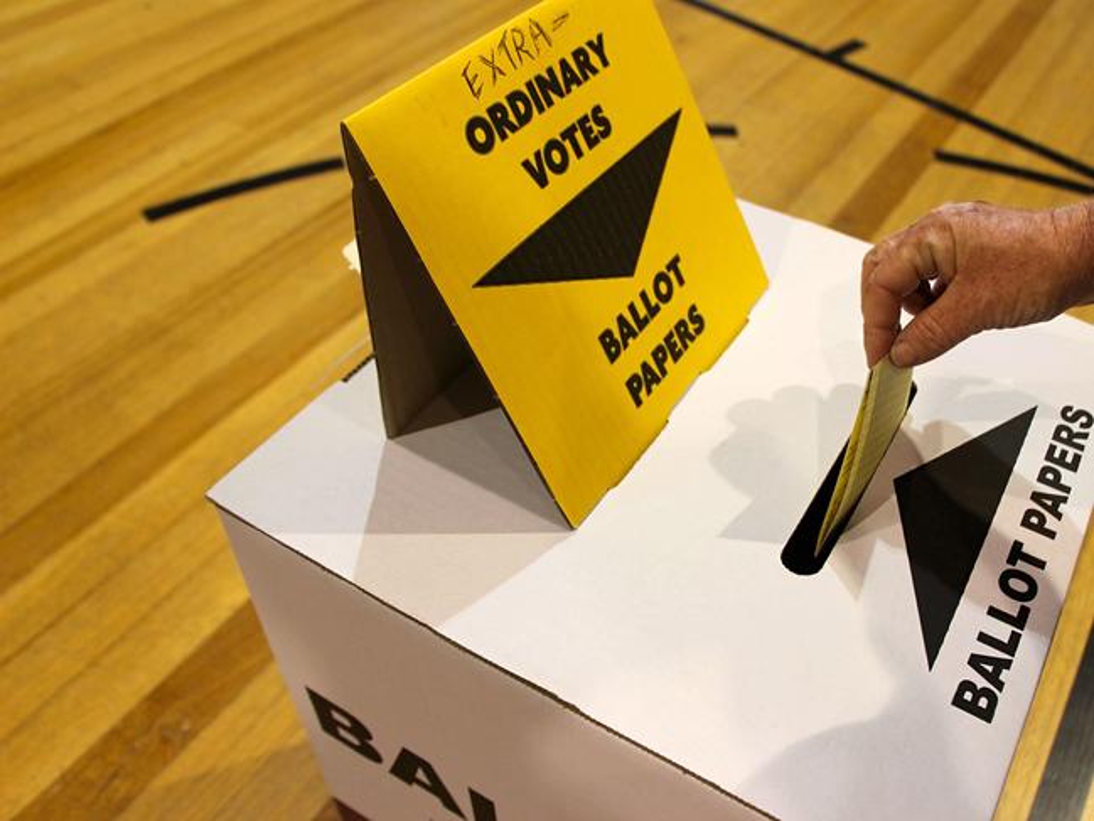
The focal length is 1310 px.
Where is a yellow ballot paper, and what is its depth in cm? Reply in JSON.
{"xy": [868, 440], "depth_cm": 71.4}
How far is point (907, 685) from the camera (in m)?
0.70
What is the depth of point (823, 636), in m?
0.72
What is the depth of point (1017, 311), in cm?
73.5
